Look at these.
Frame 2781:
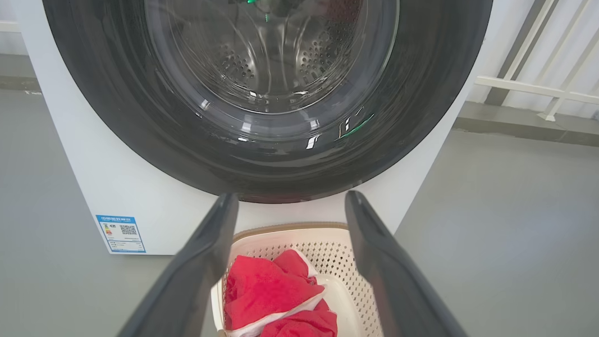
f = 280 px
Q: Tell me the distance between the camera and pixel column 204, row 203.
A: The scene depth at pixel column 204, row 203 is 47.6 centimeters.
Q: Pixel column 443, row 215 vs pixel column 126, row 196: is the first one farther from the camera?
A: yes
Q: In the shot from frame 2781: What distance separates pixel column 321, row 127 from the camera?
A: Looking through the camera, pixel column 321, row 127 is about 44.7 centimeters away.
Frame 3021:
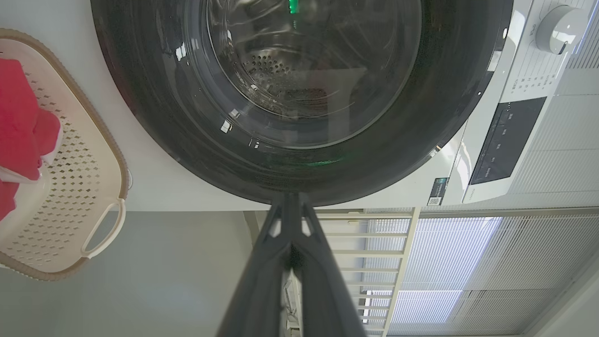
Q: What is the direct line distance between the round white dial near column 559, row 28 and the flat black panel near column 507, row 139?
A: In the real scene, the round white dial near column 559, row 28 and the flat black panel near column 507, row 139 are separated by 17.3 centimeters, point to point.
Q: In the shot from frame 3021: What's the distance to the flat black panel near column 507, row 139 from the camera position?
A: The estimated depth of the flat black panel near column 507, row 139 from the camera is 45.5 centimeters.
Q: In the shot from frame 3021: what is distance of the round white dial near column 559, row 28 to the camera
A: The camera's distance to the round white dial near column 559, row 28 comes out to 34.3 centimeters.
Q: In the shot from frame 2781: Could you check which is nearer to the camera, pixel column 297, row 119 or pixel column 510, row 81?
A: The nearer to the camera, of pixel column 297, row 119 and pixel column 510, row 81, is pixel column 297, row 119.
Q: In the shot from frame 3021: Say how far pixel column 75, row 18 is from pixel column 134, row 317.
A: Measured point to point, pixel column 75, row 18 and pixel column 134, row 317 are 71.1 centimeters apart.
